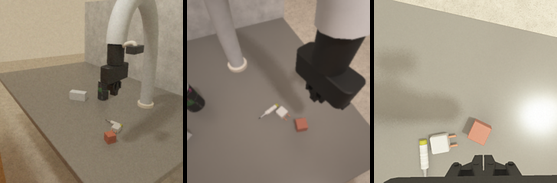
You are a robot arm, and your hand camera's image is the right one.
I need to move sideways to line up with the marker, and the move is 120 mm to the left.
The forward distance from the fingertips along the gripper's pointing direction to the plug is 186 mm.
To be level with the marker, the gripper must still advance 193 mm.
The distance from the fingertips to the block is 174 mm.
